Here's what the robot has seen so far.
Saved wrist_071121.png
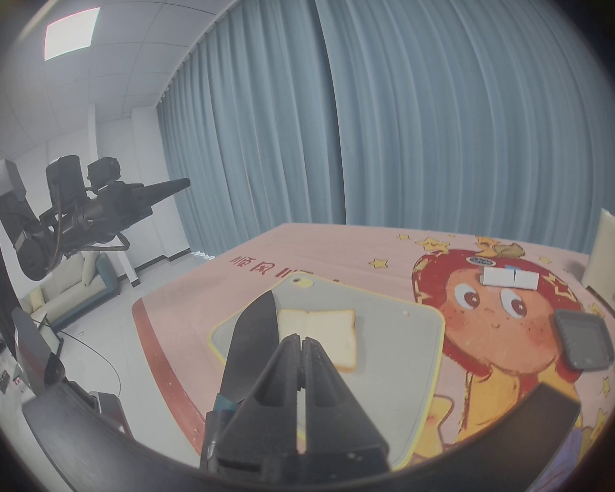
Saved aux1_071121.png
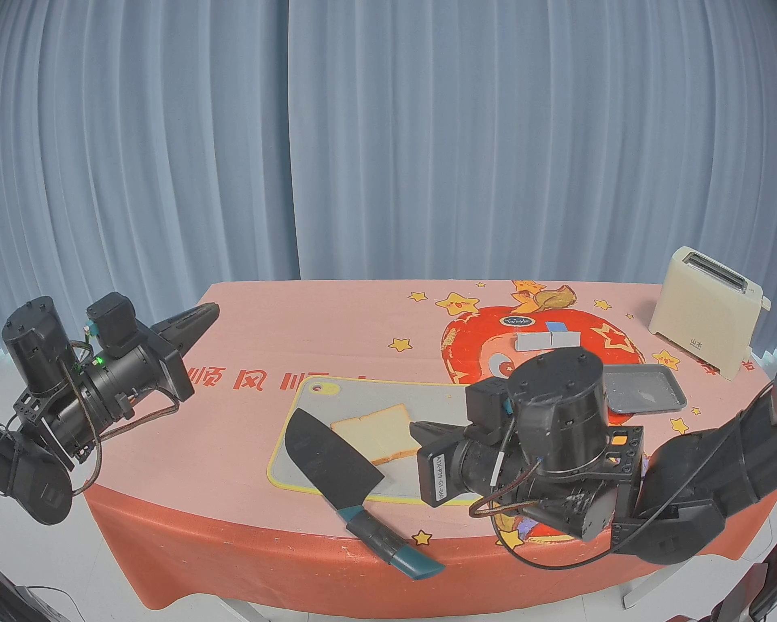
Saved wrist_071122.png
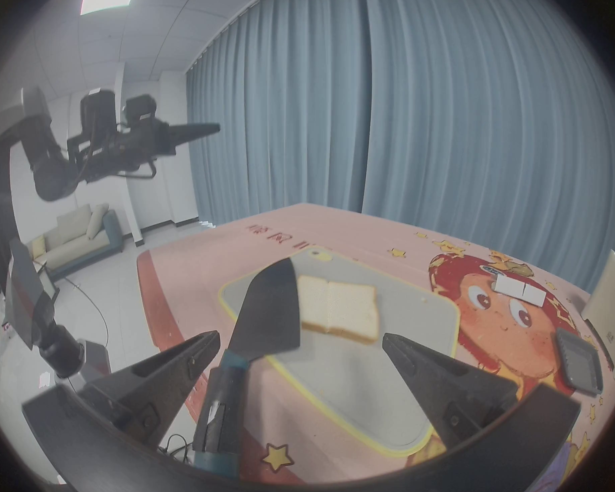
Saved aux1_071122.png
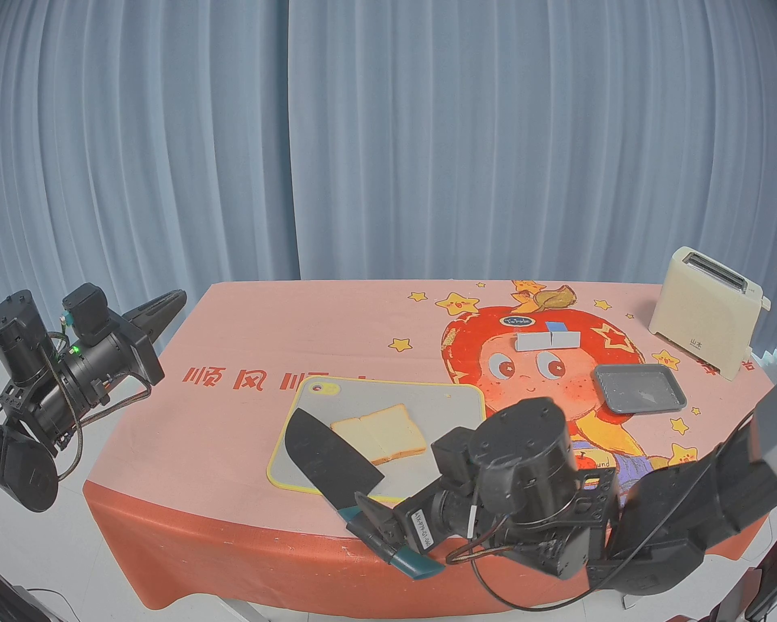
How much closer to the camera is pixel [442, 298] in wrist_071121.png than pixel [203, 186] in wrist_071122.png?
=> 226.3 centimeters.
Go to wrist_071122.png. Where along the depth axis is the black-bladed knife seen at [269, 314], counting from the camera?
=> 16.5 centimeters.
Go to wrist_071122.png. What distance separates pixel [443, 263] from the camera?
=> 28.1 centimeters.
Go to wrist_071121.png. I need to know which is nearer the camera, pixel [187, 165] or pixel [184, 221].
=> Pixel [187, 165].
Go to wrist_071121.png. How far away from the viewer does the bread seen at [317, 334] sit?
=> 18.0 centimeters.
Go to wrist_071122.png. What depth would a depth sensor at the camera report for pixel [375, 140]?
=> 84.2 centimeters.
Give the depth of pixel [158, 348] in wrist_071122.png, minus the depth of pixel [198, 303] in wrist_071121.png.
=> -15.4 centimeters.
